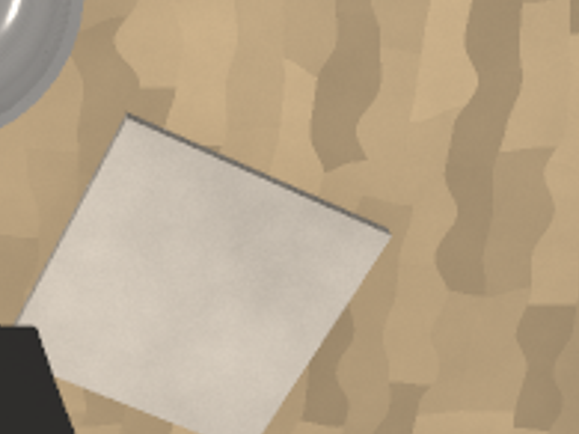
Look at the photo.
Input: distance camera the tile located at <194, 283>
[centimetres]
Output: around 33.5 cm
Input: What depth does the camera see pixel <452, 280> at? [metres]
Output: around 0.352 m
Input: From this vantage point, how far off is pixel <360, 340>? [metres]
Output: around 0.357 m
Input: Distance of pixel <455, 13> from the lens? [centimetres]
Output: around 31.6 cm
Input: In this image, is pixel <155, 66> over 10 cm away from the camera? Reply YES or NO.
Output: YES
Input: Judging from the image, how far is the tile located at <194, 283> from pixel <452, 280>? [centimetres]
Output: around 7.2 cm
